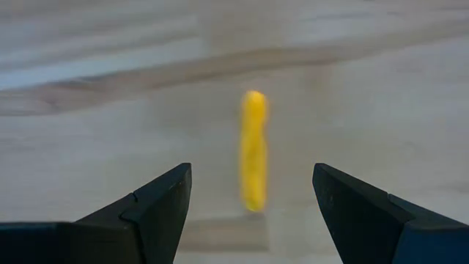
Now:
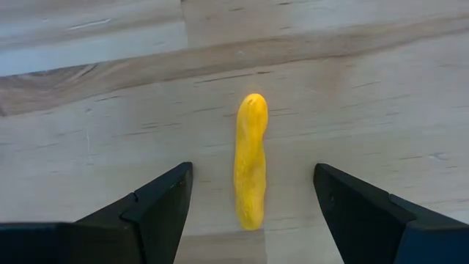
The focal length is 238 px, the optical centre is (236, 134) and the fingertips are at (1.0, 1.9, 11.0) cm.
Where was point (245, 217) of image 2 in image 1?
[249, 199]
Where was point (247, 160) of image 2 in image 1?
[249, 147]
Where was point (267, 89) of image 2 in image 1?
[267, 89]
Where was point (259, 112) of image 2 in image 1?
[259, 106]
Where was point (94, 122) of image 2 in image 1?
[123, 117]
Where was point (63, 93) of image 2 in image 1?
[102, 93]
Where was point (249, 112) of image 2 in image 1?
[251, 107]
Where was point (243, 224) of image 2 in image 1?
[247, 205]
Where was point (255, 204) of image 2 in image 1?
[257, 187]
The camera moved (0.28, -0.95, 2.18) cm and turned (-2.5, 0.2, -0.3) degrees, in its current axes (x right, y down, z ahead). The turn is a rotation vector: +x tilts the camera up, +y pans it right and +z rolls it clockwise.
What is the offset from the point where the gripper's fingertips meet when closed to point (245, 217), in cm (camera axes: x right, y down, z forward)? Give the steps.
Match in image 1: (249, 199)
Lens distortion: small
With the camera's turn undone = (249, 199) rotated by (2.5, -0.2, 0.3) degrees = (248, 188)
Disparity in y = 188 - 217 = -29 px
Pixels from centre = 188 - 134 = 54 px
Depth = (focal length × move down - pixels from centre × move ahead) / disparity = (238 × (-0.95) - 54 × 2.18) / (-29) = (-226.1 - 117.72) / (-29) = -343.82 / (-29) = 11.9 cm
Right of the camera = (x - centre x) × depth / focal length = (245 - 236) × 11.9 / 238 = 0.5 cm
Down from the camera = (y - centre y) × depth / focal length = (217 - 134) × 11.9 / 238 = 4.2 cm
From the fingertips = (right, down, depth) - fingertips = (0.5, 4.2, 11.9) - (1.0, 1.9, 11.0) = (-0.5, 2.3, 0.9) cm
Between the fingers? no
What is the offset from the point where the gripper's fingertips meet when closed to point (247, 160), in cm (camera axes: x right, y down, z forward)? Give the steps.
Match in image 1: (249, 147)
Lens distortion: small
With the camera's turn undone = (249, 147) rotated by (2.5, -0.2, 0.3) degrees = (248, 137)
Disparity in y = 137 - 160 = -23 px
Pixels from centre = 137 - 134 = 3 px
Depth = (focal length × move down - pixels from centre × move ahead) / disparity = (238 × (-0.95) - 3 × 2.18) / (-23) = (-226.1 - 6.54) / (-23) = -232.64 / (-23) = 10.1 cm
Right of the camera = (x - centre x) × depth / focal length = (247 - 236) × 10.1 / 238 = 0.5 cm
Down from the camera = (y - centre y) × depth / focal length = (160 - 134) × 10.1 / 238 = 1.1 cm
From the fingertips = (right, down, depth) - fingertips = (0.5, 1.1, 10.1) - (1.0, 1.9, 11.0) = (-0.5, -0.8, -0.9) cm
Between the fingers? maybe
